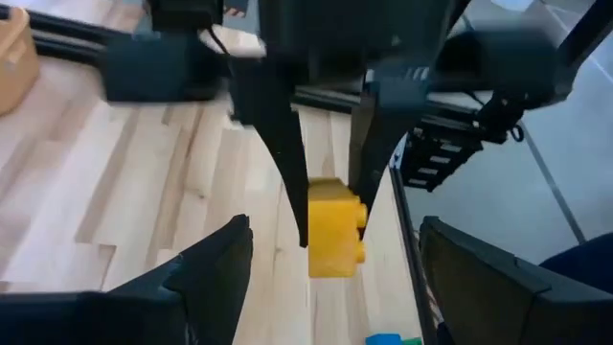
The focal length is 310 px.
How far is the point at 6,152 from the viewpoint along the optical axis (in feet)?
1.193

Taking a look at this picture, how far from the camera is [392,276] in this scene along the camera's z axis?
408 millimetres

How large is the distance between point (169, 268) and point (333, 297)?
1.100 feet

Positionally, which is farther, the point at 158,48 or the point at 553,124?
the point at 553,124

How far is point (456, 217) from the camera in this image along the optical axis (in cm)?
163.7

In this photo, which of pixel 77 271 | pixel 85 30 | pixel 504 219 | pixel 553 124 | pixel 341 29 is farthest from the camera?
pixel 553 124

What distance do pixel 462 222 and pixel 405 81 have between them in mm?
1704

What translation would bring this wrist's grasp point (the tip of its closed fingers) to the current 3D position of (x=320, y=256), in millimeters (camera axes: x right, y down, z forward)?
(-6, 14, 17)

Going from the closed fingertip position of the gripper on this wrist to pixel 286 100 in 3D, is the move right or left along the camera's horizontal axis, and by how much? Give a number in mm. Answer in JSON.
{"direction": "left", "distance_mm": 19}

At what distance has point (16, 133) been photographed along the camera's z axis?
381mm

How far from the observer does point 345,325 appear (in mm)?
357

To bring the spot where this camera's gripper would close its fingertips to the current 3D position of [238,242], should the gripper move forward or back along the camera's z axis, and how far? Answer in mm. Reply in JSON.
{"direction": "back", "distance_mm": 24}

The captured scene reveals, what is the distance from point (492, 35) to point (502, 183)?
82.16 inches

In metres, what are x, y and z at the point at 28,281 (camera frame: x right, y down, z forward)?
(-0.275, 0.103, 0.300)

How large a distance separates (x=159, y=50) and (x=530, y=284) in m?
0.131

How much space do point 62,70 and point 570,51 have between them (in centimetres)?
79.6

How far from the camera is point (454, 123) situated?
612 millimetres

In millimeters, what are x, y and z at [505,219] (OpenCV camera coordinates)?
(1095, 247, 1720)

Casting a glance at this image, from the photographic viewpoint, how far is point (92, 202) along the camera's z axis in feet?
1.176

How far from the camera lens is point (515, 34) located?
0.120 m

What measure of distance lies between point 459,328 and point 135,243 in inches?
13.98

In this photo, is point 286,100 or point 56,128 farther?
point 56,128

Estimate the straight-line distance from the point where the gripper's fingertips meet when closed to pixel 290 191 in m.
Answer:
0.042

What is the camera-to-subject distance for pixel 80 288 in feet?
1.011

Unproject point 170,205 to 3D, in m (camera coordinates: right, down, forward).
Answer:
(-0.172, 0.037, 0.382)

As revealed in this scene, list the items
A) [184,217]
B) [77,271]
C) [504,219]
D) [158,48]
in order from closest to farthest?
[158,48] < [77,271] < [184,217] < [504,219]
